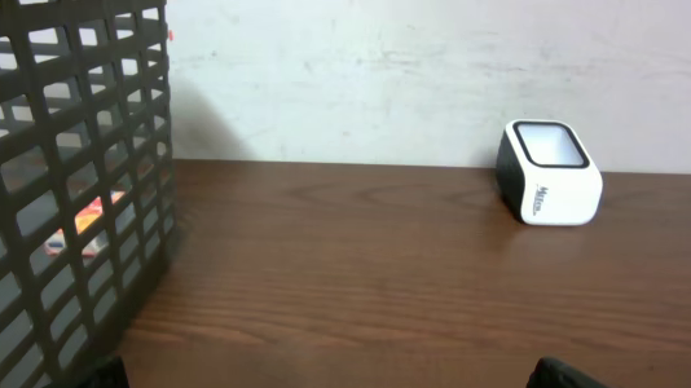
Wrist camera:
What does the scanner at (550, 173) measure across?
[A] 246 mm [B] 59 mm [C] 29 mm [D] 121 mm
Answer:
[D] 121 mm
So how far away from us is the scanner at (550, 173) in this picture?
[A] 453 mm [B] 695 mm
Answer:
[A] 453 mm
